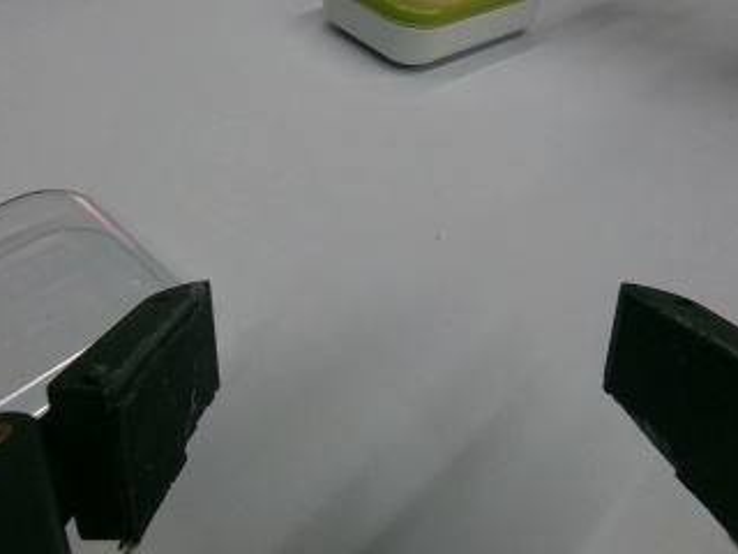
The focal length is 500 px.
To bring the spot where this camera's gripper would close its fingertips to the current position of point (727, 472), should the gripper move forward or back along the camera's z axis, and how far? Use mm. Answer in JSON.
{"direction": "back", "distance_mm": 42}

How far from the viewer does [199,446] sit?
152 millimetres

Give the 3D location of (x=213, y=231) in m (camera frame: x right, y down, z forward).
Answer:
(-0.064, -0.019, 0.207)

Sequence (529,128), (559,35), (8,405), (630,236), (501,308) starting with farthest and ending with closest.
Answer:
(559,35), (529,128), (630,236), (501,308), (8,405)

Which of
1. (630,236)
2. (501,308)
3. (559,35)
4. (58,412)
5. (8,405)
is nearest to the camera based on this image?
(58,412)

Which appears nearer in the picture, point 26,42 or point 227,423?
point 227,423

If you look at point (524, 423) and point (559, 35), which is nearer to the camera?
point (524, 423)

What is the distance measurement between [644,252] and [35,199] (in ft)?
0.862

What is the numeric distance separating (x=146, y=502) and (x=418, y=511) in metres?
0.094

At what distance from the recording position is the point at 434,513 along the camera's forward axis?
14.6 centimetres

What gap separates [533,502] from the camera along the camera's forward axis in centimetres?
15.0

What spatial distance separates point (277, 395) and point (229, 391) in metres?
0.016

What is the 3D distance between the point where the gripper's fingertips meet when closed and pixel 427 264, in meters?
0.095

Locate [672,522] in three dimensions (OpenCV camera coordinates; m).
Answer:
(0.091, 0.074, 0.149)

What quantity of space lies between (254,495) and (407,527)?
45mm

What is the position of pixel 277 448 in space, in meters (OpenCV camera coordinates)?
(-0.028, 0.053, 0.154)

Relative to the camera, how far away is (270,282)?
0.634ft

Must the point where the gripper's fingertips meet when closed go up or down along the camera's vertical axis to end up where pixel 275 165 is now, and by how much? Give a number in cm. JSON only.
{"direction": "up", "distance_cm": 6.1}

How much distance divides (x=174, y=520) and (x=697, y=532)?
153mm

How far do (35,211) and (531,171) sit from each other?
0.225 metres

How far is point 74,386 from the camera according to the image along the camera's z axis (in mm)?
63

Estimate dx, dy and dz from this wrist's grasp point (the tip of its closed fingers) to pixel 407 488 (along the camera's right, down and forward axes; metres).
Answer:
(0.002, 0.056, 0.036)

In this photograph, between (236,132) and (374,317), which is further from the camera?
(236,132)

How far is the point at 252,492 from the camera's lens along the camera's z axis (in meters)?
0.145

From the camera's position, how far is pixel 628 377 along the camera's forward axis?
0.091m

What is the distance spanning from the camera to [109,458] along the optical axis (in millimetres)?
65

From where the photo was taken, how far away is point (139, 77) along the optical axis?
275mm
